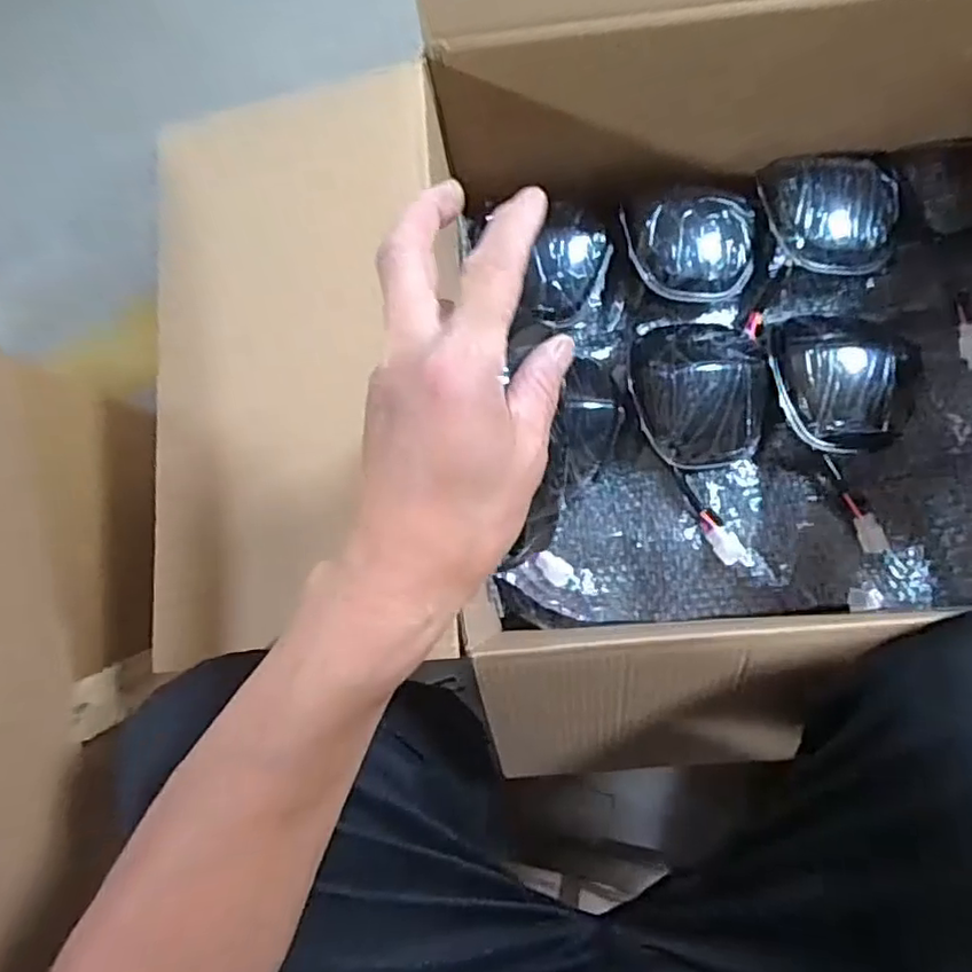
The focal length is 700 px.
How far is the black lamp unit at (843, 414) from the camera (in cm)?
59.3
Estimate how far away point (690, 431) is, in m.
0.571
